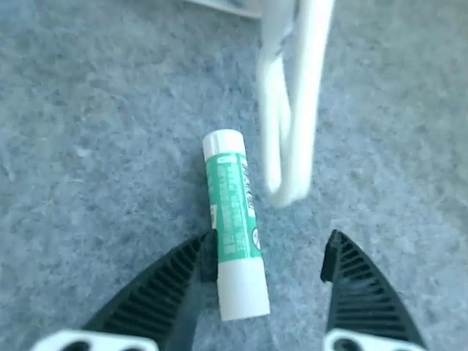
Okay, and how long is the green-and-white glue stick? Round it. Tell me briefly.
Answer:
0.08 m end to end.
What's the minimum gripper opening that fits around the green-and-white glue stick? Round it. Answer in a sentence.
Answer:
I'd put it at 0.02 m.
